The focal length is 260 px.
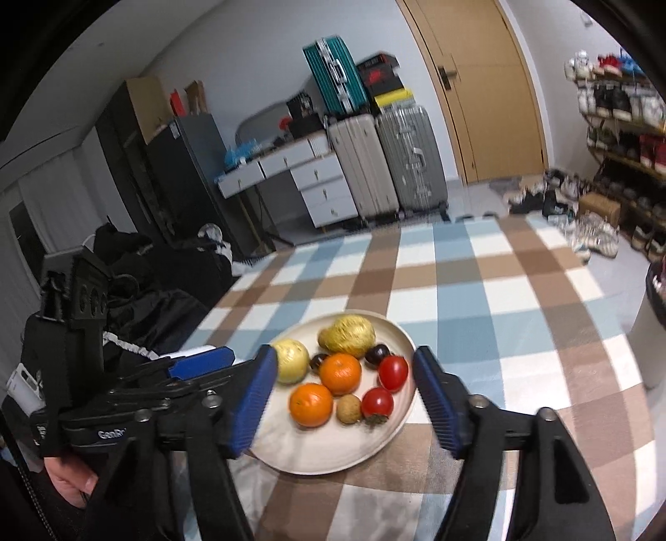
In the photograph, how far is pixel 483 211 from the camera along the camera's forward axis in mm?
1457

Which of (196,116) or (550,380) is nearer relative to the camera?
(550,380)

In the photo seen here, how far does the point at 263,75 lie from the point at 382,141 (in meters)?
1.290

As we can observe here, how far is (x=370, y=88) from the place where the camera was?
1323mm

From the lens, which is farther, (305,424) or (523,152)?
(523,152)

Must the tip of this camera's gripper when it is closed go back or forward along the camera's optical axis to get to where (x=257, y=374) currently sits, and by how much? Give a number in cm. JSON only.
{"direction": "back", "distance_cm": 3.6}

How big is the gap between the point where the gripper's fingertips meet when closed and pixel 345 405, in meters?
0.102

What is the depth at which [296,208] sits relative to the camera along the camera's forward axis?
7.283ft

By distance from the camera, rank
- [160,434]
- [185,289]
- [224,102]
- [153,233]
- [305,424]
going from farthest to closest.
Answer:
[153,233], [224,102], [185,289], [305,424], [160,434]

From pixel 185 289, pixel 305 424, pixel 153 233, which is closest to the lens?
pixel 305 424

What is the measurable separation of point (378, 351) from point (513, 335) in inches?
5.83

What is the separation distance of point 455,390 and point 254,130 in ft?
7.862

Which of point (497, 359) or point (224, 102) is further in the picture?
point (224, 102)

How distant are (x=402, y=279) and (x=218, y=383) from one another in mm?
304

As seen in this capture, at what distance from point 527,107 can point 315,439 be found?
2.568 meters

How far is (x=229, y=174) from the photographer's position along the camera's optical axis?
5.437 ft

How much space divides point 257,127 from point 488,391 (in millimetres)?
2370

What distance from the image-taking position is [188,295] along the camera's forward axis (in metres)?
0.636

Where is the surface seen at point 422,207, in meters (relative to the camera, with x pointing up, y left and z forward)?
(0.547, -0.525, 1.630)

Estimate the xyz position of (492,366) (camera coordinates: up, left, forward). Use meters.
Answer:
(-0.076, -0.142, 0.210)

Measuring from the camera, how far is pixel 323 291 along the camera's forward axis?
427 mm

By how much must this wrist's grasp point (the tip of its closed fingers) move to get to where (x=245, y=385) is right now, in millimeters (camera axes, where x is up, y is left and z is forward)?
(0, 38, -44)

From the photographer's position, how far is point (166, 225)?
6.925 feet

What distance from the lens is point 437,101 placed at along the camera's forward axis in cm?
153.6

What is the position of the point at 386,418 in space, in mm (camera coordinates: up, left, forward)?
(-108, -34, 191)

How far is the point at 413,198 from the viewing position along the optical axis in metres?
1.609

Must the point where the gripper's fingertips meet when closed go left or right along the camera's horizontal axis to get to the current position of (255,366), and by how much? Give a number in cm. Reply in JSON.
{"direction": "left", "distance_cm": 3.8}
